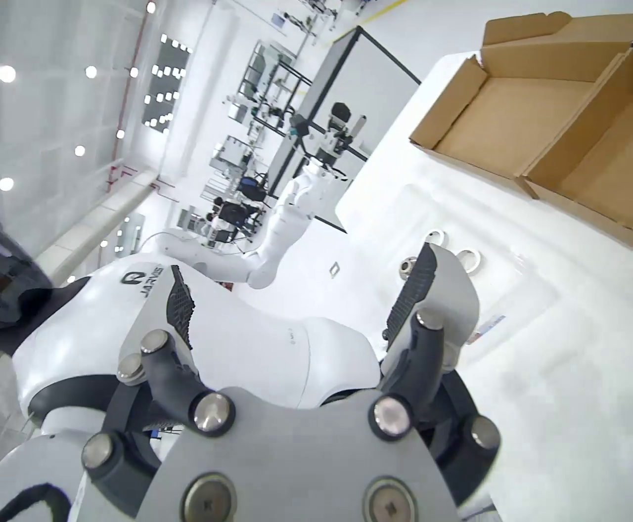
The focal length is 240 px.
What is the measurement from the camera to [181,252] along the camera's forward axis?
57.0 cm

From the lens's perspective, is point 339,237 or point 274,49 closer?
point 339,237

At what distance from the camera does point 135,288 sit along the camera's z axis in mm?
353

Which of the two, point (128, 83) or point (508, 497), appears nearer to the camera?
point (508, 497)

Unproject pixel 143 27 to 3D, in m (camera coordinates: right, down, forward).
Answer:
(-2.748, -3.954, 3.785)

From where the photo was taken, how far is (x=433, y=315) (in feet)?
0.254

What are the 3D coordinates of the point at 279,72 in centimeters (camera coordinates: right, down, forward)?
(-41.6, -317.0, 398.9)

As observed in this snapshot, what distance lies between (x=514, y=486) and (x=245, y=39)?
5.759 m

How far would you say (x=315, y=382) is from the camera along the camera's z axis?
0.444 metres

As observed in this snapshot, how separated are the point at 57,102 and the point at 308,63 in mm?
3943

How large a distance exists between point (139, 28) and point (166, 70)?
74.9 centimetres

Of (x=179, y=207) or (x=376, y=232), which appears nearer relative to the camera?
(x=376, y=232)

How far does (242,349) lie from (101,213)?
18.771 ft

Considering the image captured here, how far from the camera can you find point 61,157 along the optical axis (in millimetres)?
3624

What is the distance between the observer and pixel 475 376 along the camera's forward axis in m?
0.333

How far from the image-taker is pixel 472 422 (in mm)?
65

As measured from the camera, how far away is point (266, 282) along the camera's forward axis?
0.765 metres

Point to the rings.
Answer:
(468,257)
